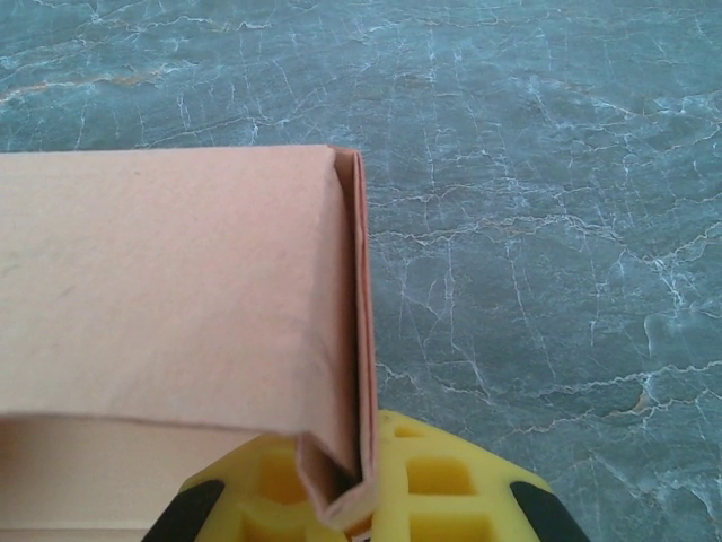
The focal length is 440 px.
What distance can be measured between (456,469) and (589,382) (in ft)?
0.302

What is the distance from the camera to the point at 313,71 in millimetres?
209

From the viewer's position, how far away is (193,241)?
0.070m

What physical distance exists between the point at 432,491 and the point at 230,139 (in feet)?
0.548

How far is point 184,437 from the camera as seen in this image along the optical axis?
0.127 meters

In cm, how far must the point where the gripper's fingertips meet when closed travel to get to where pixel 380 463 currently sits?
2.6

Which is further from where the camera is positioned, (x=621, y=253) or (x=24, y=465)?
(x=621, y=253)

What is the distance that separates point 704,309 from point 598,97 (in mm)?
101

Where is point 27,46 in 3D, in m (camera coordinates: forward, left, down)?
(0.225, 0.174, -0.113)

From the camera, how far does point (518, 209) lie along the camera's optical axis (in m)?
0.171

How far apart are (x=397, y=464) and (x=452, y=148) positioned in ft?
0.477

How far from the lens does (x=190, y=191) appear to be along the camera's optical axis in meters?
0.076

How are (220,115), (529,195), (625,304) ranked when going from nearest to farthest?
(625,304) → (529,195) → (220,115)

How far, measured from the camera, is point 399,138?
189 mm

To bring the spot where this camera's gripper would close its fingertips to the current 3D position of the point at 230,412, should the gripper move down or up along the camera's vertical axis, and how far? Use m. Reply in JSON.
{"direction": "up", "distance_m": 0.017}

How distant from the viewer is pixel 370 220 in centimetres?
17.1

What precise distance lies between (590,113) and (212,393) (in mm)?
197

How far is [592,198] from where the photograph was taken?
17.2 centimetres

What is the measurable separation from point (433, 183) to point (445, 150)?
0.018 m

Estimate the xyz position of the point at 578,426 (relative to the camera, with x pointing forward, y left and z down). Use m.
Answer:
(0.136, -0.066, 0.049)

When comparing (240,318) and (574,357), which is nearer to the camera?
(240,318)

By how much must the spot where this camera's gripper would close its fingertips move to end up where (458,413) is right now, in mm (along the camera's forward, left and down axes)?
(45, -29, 11)

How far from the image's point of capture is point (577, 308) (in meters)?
0.152

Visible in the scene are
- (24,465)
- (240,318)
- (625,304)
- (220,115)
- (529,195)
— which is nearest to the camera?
(240,318)

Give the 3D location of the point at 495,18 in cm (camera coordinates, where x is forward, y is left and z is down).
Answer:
(22.1, -6.6, -12.5)

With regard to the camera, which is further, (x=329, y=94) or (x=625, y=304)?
(x=329, y=94)

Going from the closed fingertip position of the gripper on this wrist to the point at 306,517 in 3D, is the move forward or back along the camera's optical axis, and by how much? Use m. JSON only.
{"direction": "back", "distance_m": 0.035}
